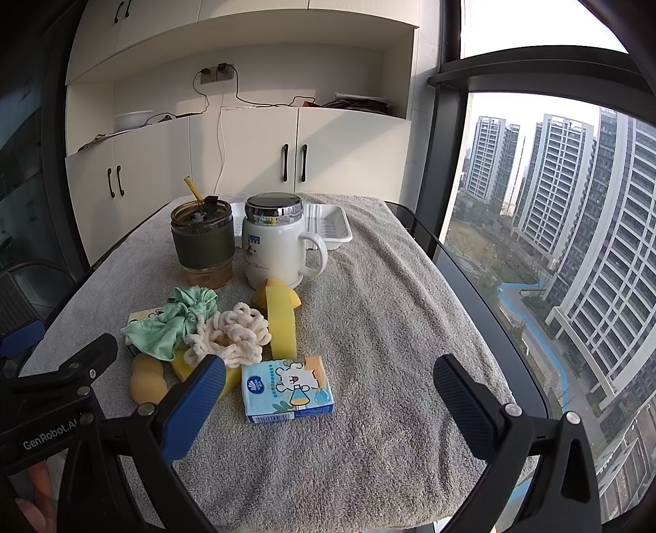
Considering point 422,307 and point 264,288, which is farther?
point 422,307

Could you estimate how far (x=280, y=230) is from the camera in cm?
29.7

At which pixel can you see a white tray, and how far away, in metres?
[328,223], 0.557 metres

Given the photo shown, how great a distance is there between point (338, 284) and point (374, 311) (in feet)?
0.244

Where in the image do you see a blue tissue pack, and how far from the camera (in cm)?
(287, 388), 19.0 cm

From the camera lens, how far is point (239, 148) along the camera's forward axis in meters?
0.750

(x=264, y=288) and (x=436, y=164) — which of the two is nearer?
(x=264, y=288)

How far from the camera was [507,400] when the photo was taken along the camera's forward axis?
197mm

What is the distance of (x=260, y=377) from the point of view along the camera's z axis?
7.75 inches

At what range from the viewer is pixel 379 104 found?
81.5 centimetres

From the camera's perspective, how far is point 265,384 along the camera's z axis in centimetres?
19.0

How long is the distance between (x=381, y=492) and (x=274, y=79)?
1.378 m

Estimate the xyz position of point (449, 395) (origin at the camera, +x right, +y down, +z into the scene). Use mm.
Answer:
(51, 52, 85)

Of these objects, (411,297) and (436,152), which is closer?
(411,297)

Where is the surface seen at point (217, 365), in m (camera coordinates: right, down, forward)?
(-0.049, 0.043, 0.098)

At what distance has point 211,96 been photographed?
36.90 inches

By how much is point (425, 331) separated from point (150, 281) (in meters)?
0.418

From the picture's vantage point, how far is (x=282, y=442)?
168mm
